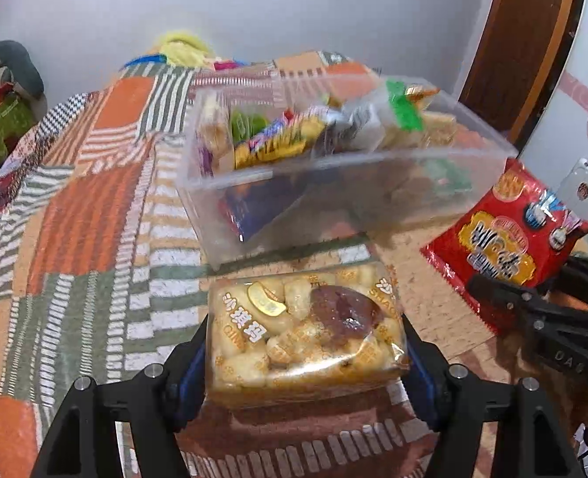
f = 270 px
pixel 497,313 distance to camera	14cm
distance from camera to the red bag at pixel 509,235	14cm
pixel 445,166 observed depth	16cm
distance camera to pixel 285,267	18cm
depth order pixel 477,76 vs pixel 325,383 - farther	pixel 477,76
more remote of pixel 155,253 and pixel 406,458	pixel 155,253
d(pixel 445,166, the red bag at pixel 509,235)	7cm
